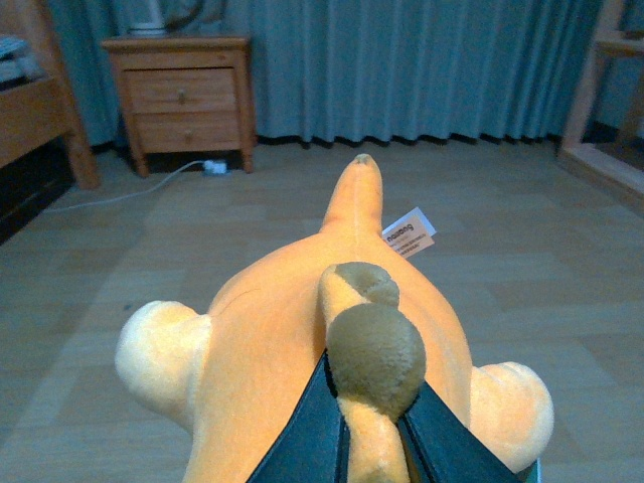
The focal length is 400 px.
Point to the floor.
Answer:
[523,262]

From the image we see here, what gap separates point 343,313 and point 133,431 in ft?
2.432

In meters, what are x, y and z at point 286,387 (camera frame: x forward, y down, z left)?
(0.088, 0.031, 0.008)

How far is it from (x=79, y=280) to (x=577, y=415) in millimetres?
1134

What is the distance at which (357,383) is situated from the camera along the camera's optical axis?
7.2cm

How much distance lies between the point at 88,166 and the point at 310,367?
1.615m

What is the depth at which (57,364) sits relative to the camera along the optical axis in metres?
0.789

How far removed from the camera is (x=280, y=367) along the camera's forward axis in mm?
94

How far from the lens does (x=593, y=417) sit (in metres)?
0.687

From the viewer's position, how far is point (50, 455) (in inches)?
25.11

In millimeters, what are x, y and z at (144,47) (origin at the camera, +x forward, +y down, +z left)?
(1346, -670, 603)

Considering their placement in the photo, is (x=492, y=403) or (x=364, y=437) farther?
(x=492, y=403)

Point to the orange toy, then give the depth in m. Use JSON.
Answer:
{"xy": [292, 342], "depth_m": 0.097}

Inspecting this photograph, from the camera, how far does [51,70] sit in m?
1.311

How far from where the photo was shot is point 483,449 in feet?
0.207

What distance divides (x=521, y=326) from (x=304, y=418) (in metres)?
0.909

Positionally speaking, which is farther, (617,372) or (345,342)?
(617,372)

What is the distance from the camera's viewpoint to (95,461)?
628mm

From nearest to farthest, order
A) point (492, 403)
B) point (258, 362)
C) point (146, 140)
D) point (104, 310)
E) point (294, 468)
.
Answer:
1. point (294, 468)
2. point (258, 362)
3. point (492, 403)
4. point (104, 310)
5. point (146, 140)
